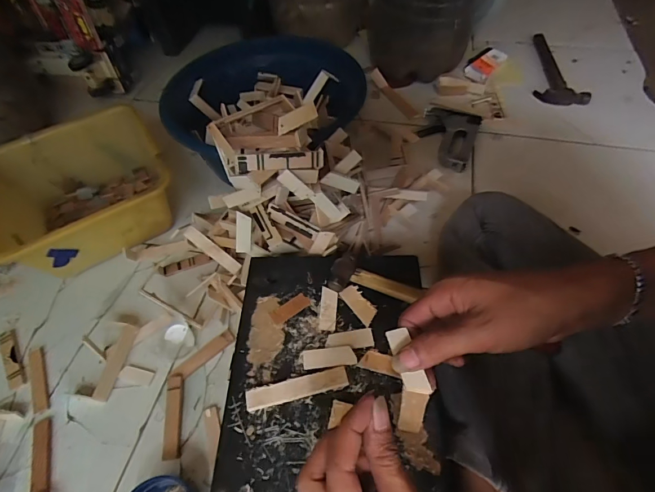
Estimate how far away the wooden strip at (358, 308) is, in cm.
42.3
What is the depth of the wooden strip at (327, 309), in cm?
42.2
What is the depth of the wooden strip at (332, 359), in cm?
38.8
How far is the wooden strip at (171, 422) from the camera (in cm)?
48.4
